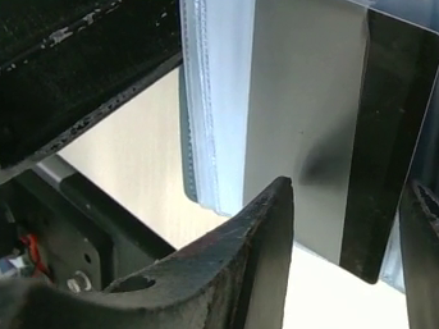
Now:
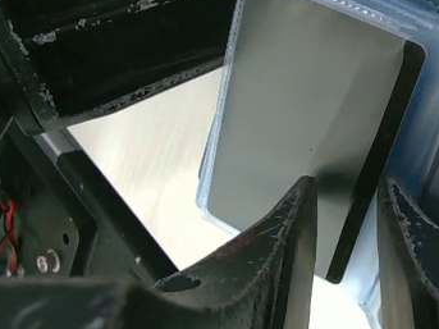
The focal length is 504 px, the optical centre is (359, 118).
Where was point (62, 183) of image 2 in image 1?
[69, 210]
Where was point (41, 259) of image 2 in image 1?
[71, 281]
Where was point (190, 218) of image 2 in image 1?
[190, 213]
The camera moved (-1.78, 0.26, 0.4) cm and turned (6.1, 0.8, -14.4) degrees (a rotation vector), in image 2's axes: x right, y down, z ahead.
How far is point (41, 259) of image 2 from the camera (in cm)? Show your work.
Same point in image 1: (71, 281)
Lens distortion: too large to triangulate
Estimated depth ≈ 28.5 cm
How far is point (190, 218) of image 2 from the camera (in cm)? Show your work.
Same point in image 1: (190, 213)
Lens distortion: small
With the camera's turn undone = (190, 213) rotated by (-6.1, -0.8, 14.4) degrees = (153, 222)
Shift in x = 153 - 190 = -37 px
Pixels from centre = 153 - 359 = -206 px
Depth = (focal length · move right - pixels from centre · move ahead) / shift = (504 · (-1.78) - (-206) · 0.4) / (-37) = (-897.12 - (-82.4)) / (-37) = -814.72 / (-37) = 22.0 cm
